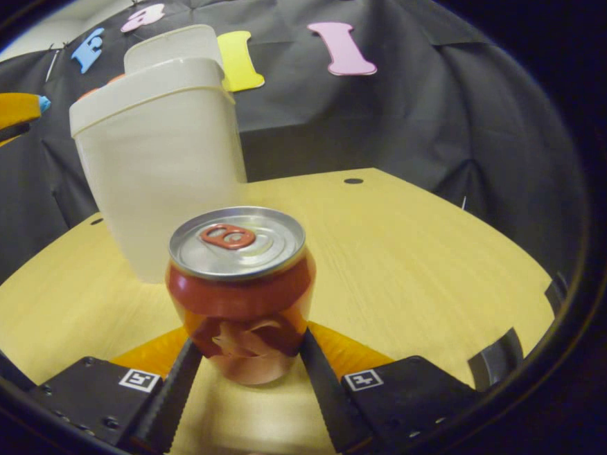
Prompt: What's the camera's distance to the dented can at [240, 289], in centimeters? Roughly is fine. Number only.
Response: 7

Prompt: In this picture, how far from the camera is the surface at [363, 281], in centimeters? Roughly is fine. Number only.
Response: 25

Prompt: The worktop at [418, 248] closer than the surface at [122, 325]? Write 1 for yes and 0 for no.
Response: 0

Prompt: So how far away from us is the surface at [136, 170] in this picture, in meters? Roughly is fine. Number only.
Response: 0.18

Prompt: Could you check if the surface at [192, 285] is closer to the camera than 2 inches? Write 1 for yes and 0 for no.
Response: 0

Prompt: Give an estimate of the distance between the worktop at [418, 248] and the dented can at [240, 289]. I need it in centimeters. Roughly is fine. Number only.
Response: 29

